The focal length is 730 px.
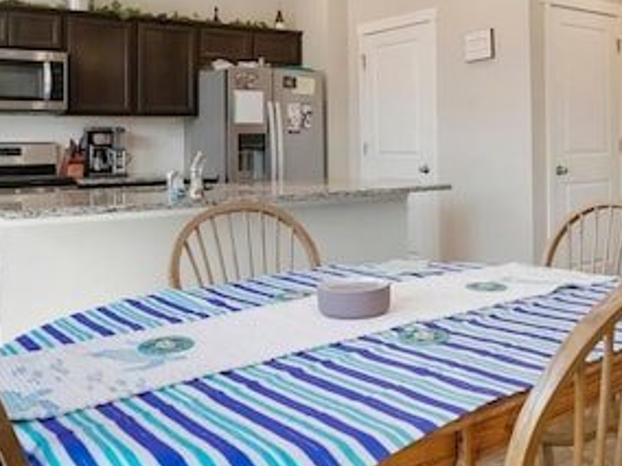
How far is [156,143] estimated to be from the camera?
19.5 feet

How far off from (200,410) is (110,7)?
191 inches

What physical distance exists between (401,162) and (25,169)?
272cm

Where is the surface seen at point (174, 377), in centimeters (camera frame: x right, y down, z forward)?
(-22, 23, 125)

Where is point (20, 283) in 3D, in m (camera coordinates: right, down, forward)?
(-1.08, 0.18, 2.83)

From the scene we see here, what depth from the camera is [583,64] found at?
468 cm

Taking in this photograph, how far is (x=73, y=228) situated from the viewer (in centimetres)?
291

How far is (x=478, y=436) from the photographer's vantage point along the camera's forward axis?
113cm

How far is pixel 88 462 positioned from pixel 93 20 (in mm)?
4807

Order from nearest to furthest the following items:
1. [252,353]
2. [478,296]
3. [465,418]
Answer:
[465,418] → [252,353] → [478,296]

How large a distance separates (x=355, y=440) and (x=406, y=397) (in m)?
0.16

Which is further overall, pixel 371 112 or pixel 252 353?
pixel 371 112

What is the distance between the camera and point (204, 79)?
18.4ft

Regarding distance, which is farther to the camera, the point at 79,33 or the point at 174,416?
the point at 79,33

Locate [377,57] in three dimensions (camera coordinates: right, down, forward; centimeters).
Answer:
(52, -136, 553)

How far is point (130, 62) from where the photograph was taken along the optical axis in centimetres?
541

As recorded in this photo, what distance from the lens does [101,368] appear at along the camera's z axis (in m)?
1.31

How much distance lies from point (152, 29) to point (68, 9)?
2.02 ft

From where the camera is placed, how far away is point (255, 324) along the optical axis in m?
1.57

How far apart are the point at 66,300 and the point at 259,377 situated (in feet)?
6.19

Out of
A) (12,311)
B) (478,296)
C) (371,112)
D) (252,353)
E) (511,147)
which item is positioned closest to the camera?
(252,353)

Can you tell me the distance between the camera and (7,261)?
110 inches

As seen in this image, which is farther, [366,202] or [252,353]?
[366,202]
